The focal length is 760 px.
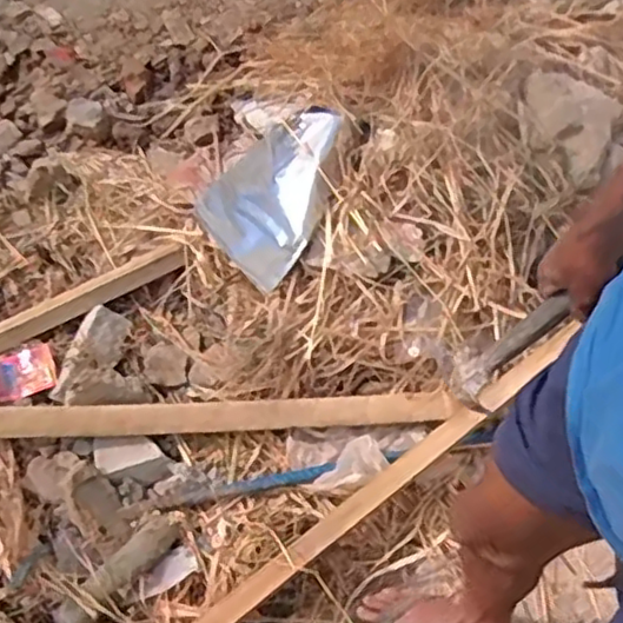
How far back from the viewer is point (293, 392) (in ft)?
4.589

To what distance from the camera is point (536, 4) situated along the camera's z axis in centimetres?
203.1

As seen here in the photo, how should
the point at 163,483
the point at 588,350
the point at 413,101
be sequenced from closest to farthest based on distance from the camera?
the point at 588,350, the point at 163,483, the point at 413,101

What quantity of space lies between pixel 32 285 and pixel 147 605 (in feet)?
2.471

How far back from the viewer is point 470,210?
1554 millimetres

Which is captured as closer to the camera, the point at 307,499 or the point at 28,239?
the point at 307,499

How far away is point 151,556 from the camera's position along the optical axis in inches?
47.77

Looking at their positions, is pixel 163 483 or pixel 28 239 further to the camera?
pixel 28 239

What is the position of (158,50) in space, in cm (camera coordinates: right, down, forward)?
(-42.8, -71.9, 205.8)

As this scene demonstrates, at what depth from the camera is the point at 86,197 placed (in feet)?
5.630

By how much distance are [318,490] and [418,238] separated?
52.4 cm

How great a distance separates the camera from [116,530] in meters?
1.250

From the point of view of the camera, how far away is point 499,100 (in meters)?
1.742

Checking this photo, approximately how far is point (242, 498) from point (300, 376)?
0.803 feet

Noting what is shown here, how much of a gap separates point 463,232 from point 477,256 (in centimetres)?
7.4

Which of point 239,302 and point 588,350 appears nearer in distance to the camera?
point 588,350

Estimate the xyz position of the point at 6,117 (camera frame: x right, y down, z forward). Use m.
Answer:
(-0.774, -0.490, 1.851)

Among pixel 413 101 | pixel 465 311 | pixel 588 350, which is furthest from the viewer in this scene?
pixel 413 101

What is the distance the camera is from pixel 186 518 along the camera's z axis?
128.9cm

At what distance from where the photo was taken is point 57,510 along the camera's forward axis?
127.0 centimetres

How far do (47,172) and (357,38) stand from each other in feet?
2.674

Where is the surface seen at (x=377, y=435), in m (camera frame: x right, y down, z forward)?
(0.117, 0.229, 1.411)

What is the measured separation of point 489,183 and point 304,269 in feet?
1.486
